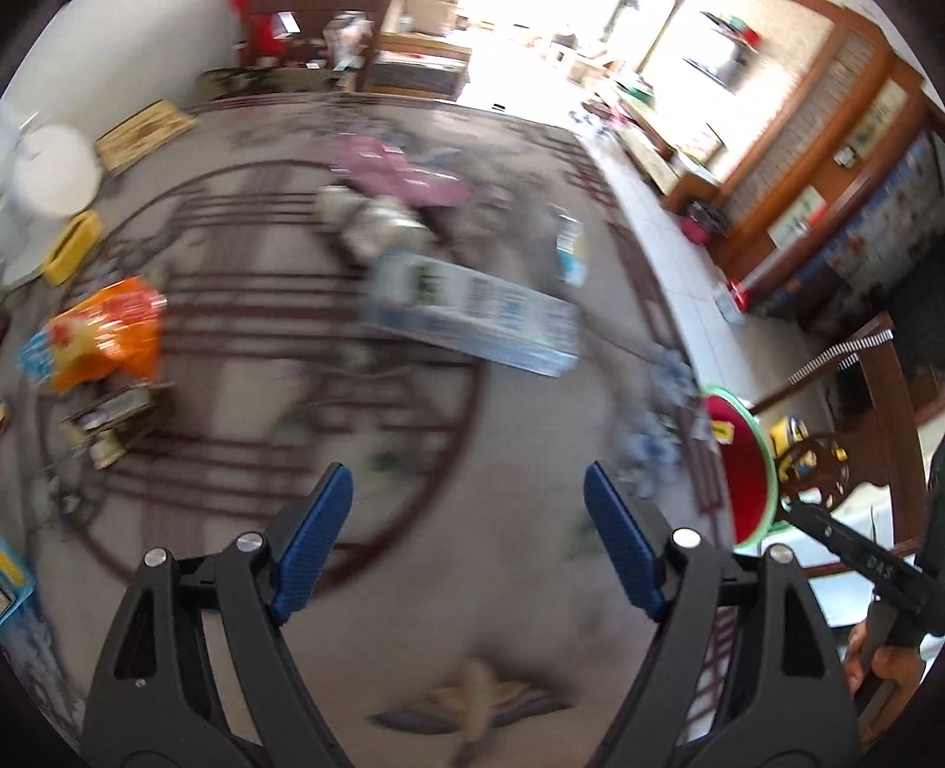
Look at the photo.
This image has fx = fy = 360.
Of the pink wrapper @ (402, 171) and the patterned table @ (248, 331), the more distant from the viewpoint is the pink wrapper.
Along its longest axis, the white-and-blue box @ (473, 313) measures 6.1 inches.
A grasp on the white-and-blue box @ (473, 313) requires a jaw opening of about 2.4 inches.
Looking at the red bin @ (748, 473) and the white-and-blue box @ (473, 313), the camera sits closer to the white-and-blue box.
A straight line from the red bin @ (748, 473) to the pink wrapper @ (402, 171) would be 25.3 inches long.
